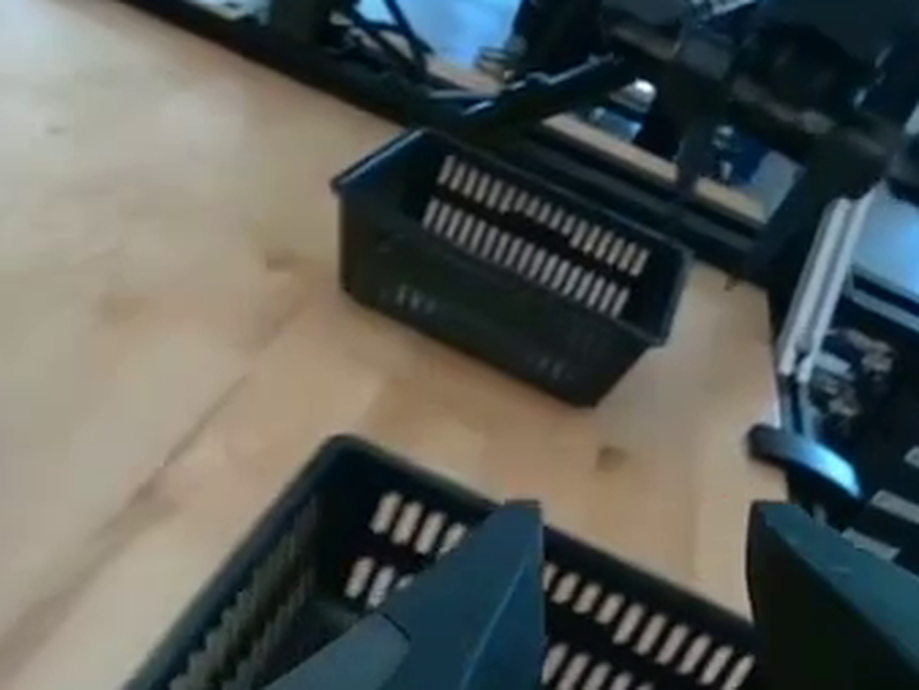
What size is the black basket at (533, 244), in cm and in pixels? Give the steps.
Real size ≈ 15.2 cm
Opposite edges: (337, 186), (661, 342)
Size in pixels = √((661 - 337)² + (342 - 186)²) = 360 px
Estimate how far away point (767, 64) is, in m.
0.375
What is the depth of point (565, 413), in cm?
40.0
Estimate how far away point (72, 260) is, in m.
0.349
